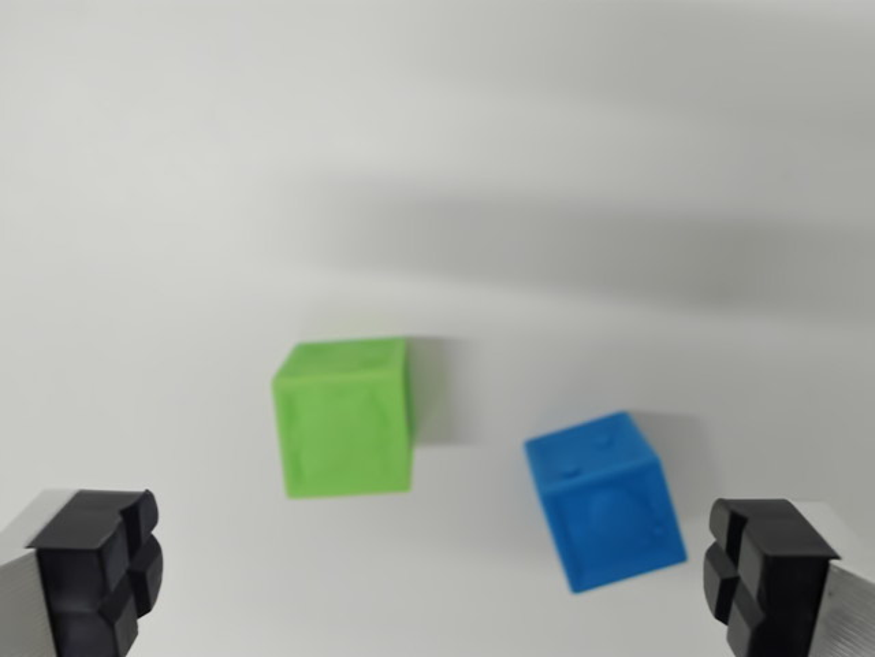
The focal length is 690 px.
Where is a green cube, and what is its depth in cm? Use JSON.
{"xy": [345, 415], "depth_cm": 28.6}
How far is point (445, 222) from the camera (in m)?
0.319
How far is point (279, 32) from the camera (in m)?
0.297
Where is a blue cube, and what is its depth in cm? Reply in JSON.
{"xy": [604, 500], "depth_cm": 30.3}
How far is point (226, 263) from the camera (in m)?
0.322
